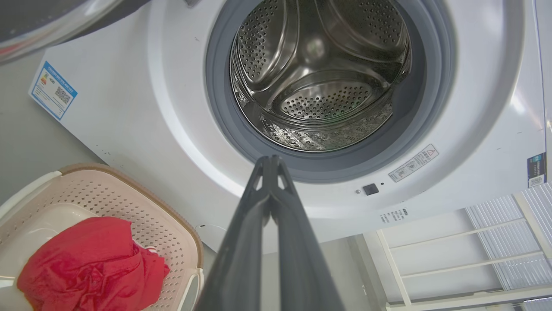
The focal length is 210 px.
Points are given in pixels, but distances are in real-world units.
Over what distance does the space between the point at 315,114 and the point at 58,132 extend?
68.8 cm

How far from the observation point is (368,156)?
36.4cm

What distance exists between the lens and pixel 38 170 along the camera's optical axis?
1.259ft

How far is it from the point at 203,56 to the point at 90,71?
19.5 centimetres

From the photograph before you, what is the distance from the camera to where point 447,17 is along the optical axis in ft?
0.765

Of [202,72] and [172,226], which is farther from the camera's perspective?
[172,226]

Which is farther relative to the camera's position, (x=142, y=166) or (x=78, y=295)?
(x=142, y=166)

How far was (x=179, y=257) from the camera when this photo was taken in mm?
440

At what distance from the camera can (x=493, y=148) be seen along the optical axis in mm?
288

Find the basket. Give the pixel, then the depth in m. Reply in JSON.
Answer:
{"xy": [168, 225], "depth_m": 0.426}

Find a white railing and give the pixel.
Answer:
[452,259]

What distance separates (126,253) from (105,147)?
22.1 centimetres

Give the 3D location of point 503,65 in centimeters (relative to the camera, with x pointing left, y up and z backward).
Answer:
(-27.9, 10.2, -24.0)

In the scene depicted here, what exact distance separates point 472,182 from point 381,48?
1.423ft

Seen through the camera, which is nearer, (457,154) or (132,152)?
(457,154)

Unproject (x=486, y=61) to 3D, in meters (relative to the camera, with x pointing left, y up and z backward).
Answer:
(-0.261, 0.108, -0.246)

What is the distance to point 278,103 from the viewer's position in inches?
29.10

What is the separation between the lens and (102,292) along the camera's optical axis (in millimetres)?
307

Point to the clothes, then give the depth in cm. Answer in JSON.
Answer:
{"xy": [90, 263], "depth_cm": 31.6}

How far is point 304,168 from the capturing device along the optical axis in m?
0.401
